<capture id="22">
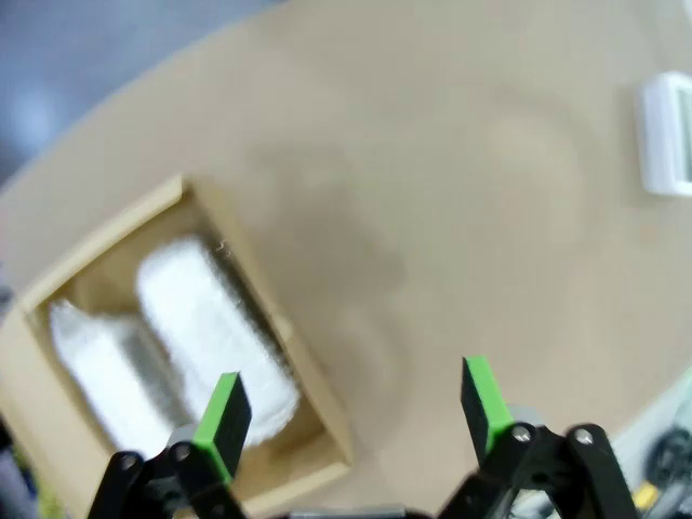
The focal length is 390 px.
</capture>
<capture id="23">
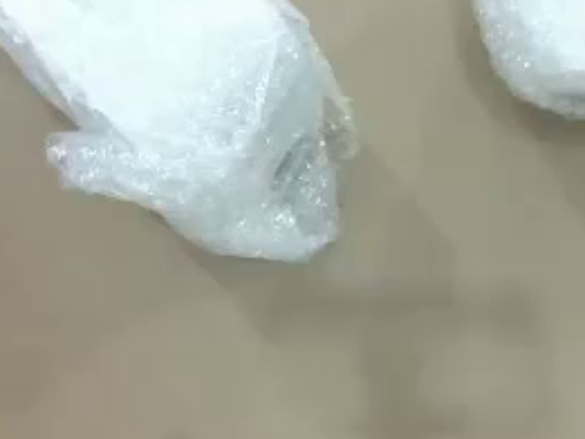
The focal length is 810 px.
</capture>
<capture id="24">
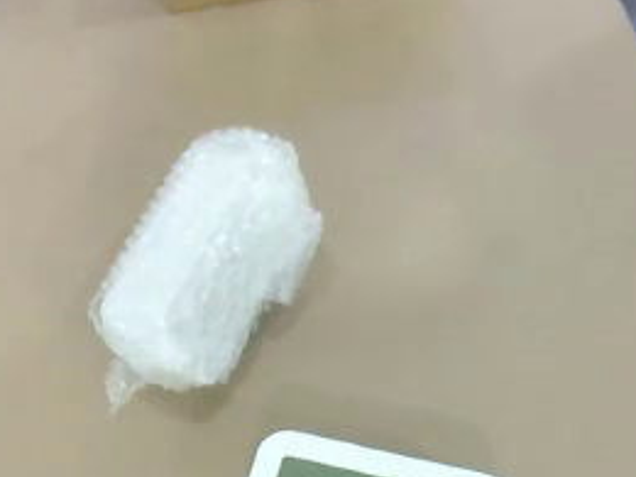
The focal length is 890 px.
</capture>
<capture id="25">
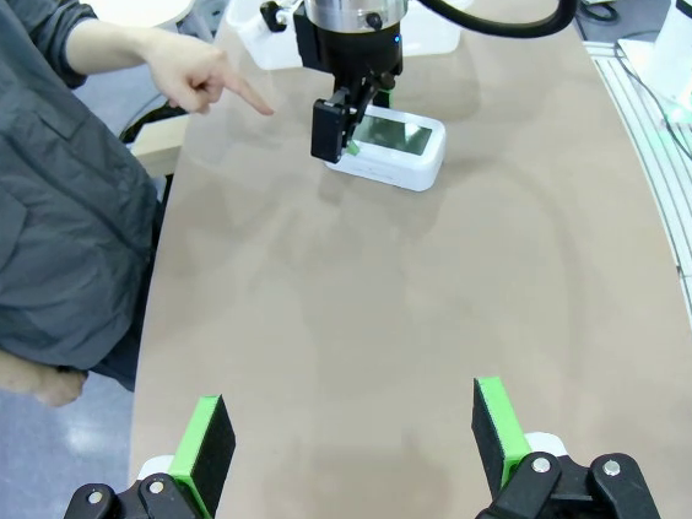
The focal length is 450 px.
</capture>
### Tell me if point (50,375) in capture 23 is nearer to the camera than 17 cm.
No.

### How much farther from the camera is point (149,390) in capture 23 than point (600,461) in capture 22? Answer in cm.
18 cm.

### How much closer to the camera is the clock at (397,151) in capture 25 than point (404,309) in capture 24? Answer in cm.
9 cm.

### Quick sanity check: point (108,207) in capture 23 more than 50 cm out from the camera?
No.

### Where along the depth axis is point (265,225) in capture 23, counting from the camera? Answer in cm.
23 cm.

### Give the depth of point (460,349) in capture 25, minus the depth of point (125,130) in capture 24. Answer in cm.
-25 cm.

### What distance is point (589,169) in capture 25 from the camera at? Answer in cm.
47 cm.

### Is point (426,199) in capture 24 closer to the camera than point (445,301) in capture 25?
No.

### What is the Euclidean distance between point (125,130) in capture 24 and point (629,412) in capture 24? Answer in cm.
41 cm.

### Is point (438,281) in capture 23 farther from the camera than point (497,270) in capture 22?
No.

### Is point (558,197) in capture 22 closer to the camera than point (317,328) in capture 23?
No.

